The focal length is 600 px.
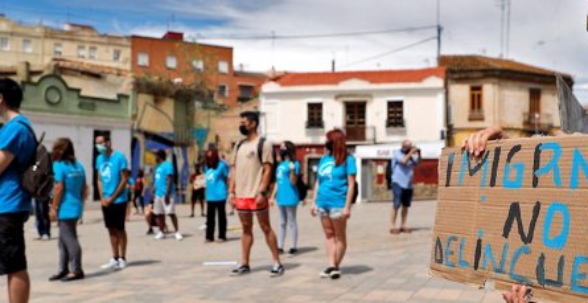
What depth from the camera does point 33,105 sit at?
23844 mm

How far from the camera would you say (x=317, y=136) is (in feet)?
135

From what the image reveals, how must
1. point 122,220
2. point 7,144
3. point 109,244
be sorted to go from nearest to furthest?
point 7,144 → point 122,220 → point 109,244

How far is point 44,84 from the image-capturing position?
2430cm

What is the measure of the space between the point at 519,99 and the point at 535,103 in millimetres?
1509

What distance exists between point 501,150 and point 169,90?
30214 millimetres

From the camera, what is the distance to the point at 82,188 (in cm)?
804

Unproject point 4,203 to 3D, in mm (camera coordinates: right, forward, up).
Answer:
(-2136, 4554, -384)

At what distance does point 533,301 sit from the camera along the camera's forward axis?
1.64 meters

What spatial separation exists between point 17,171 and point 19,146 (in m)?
0.19

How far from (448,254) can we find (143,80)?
94.5 feet

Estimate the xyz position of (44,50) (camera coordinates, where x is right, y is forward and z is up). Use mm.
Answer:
(-25868, 64515, 10370)

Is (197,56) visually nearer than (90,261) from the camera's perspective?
No

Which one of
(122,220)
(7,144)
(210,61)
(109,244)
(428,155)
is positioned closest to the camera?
(7,144)

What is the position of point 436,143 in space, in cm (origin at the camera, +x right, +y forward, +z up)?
(899, 3768, 50)

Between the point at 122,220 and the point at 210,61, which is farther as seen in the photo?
the point at 210,61

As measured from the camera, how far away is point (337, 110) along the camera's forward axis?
1625 inches

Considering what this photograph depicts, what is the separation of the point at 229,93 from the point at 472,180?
61495 millimetres

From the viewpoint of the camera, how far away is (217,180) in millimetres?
11215

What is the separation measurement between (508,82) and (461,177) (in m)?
41.3

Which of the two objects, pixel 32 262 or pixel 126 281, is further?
pixel 32 262

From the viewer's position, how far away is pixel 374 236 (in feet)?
40.0

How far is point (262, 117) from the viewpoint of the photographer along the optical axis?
42216 millimetres
